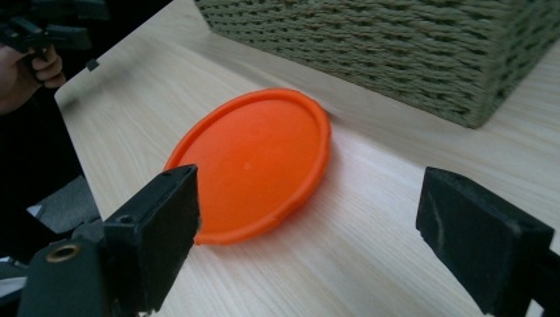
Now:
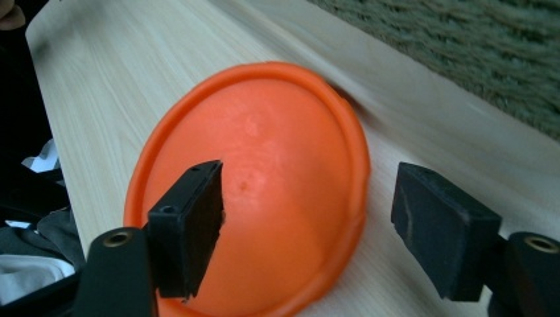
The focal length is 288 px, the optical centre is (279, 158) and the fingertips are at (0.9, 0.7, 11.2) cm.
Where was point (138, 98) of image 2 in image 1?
[161, 126]
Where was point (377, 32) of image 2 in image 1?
[333, 70]
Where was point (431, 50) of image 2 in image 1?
[363, 74]
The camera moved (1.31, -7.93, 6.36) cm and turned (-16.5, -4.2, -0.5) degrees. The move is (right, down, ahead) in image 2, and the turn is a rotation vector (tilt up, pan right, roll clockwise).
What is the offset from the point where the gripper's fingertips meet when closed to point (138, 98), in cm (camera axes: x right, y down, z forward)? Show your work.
Same point in image 1: (161, 126)
Lens distortion: small
With the camera's turn undone = (161, 126) rotated by (16.5, 4.2, 0.5) degrees = (178, 38)
Parallax in y = 38 - 98 = -60 px
Pixels from centre = 38 - 158 = -120 px
Depth = (focal length * move down - pixels from centre * move ahead) / parallax = (288 * (-7.93) - (-120) * 6.36) / (-60) = (-2283.84 - (-763.2)) / (-60) = -1520.64 / (-60) = 25.3 cm
Right of the camera = (x - centre x) * depth / focal length = (138 - 279) * 25.3 / 288 = -12.4 cm
Down from the camera = (y - centre y) * depth / focal length = (98 - 158) * 25.3 / 288 = -5.3 cm
Offset = (right, down, depth) - fingertips = (-12.4, -5.3, 25.3) - (0.9, 0.7, 11.2) = (-13.3, -6.0, 14.1) cm
Between the fingers? no
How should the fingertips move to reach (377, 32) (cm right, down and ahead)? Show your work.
Same point in image 1: (333, 70)
Lens distortion: small
With the camera's turn undone = (333, 70) rotated by (16.5, 4.2, 0.5) degrees = (366, -35)
Parallax in y = -35 - 32 = -67 px
Pixels from centre = -35 - 158 = -193 px
Depth = (focal length * move down - pixels from centre * move ahead) / parallax = (288 * (-7.93) - (-193) * 6.36) / (-67) = (-2283.84 - (-1227.48)) / (-67) = -1056.36 / (-67) = 15.8 cm
Right of the camera = (x - centre x) * depth / focal length = (377 - 279) * 15.8 / 288 = 5.4 cm
Down from the camera = (y - centre y) * depth / focal length = (32 - 158) * 15.8 / 288 = -6.9 cm
Offset = (right, down, depth) - fingertips = (5.4, -6.9, 15.8) - (0.9, 0.7, 11.2) = (4.5, -7.6, 4.6) cm
Between the fingers? no
